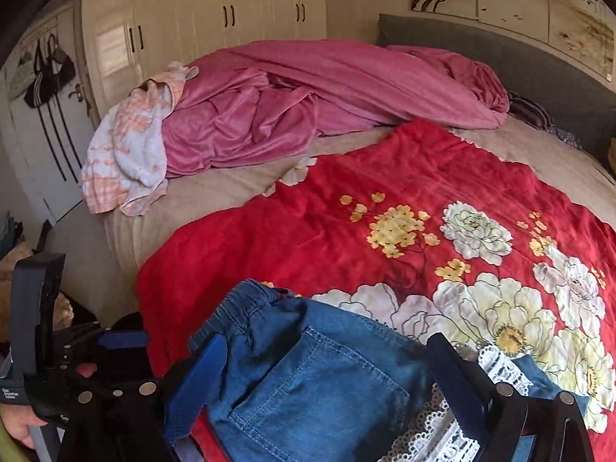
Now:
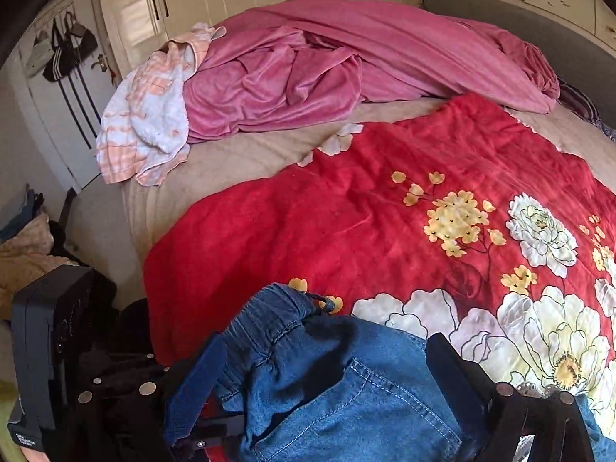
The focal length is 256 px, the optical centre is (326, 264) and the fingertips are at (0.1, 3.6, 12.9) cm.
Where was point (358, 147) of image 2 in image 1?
[312, 177]
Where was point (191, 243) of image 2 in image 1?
[177, 261]
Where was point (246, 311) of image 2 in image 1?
[228, 298]
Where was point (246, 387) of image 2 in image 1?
[227, 357]
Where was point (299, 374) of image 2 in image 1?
[269, 343]
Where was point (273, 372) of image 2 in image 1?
[248, 341]
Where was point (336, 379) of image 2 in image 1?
[296, 340]
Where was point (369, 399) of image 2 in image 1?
[323, 355]
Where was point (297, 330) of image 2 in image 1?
[266, 306]
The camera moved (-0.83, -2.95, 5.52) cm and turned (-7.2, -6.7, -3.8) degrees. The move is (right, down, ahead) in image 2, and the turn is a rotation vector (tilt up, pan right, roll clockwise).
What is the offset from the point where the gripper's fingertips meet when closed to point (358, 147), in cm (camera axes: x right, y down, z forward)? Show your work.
In image 1: (312, 177)
Lens distortion: small
With the camera's turn undone = (312, 177) rotated by (7.2, 6.7, 3.8) degrees = (349, 139)
Shift in x = 349 - 358 = -9 px, too small to triangulate
Depth ~ 30.7 cm
Right of the camera ~ 4.2 cm
Down from the camera ~ -15.4 cm
Offset = (right, down, depth) - fingertips = (4.2, -15.4, 30.7) - (0.1, 3.6, 12.9) = (4.1, -19.0, 17.8) cm
If I closed now, would that point be between the fingertips? no
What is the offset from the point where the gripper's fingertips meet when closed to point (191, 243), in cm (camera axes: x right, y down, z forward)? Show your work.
In image 1: (177, 261)
Lens distortion: too large to triangulate
Depth ~ 23.4 cm
Right of the camera ~ -13.6 cm
Down from the camera ~ -2.2 cm
Offset = (right, down, depth) - fingertips = (-13.6, -2.2, 23.4) - (0.1, 3.6, 12.9) = (-13.7, -5.8, 10.5) cm
If I closed now, would that point be between the fingertips? no
